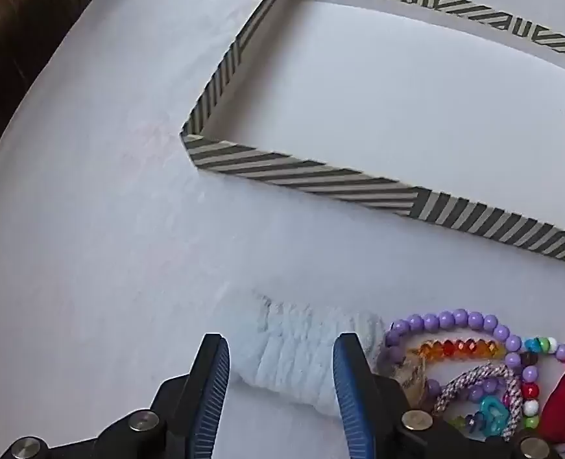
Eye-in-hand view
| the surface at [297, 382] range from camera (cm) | 15.6 |
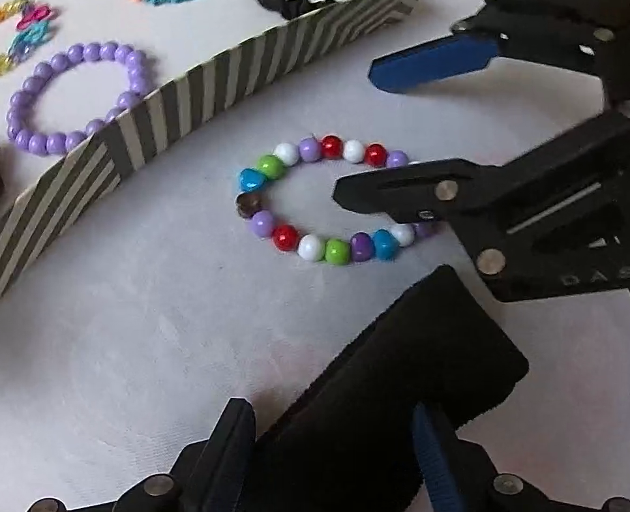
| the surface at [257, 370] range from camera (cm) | 12.9 |
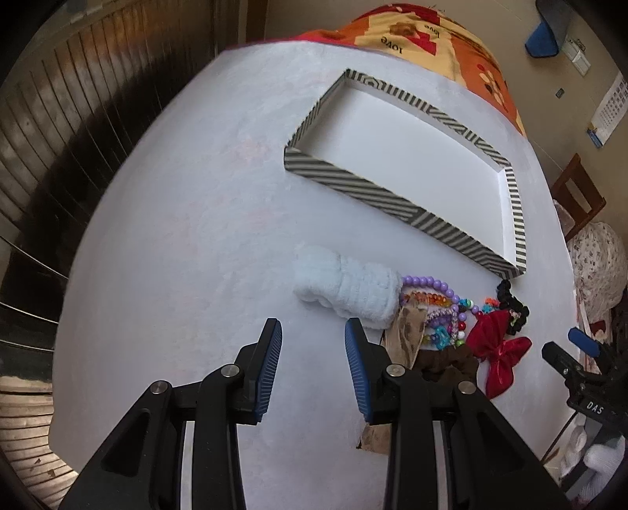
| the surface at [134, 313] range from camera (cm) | 16.8 |
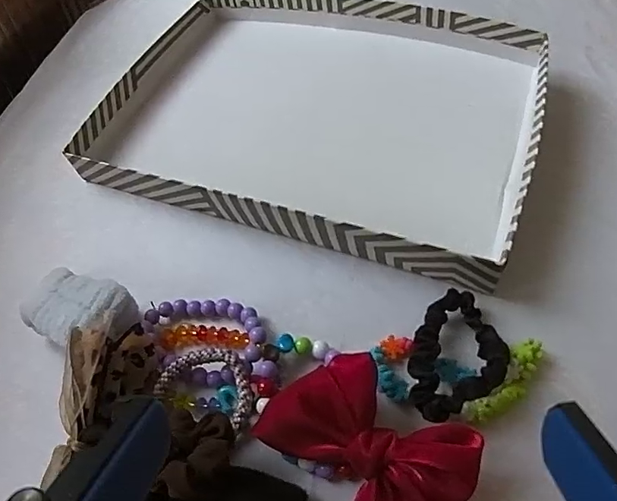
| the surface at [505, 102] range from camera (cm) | 32.9 |
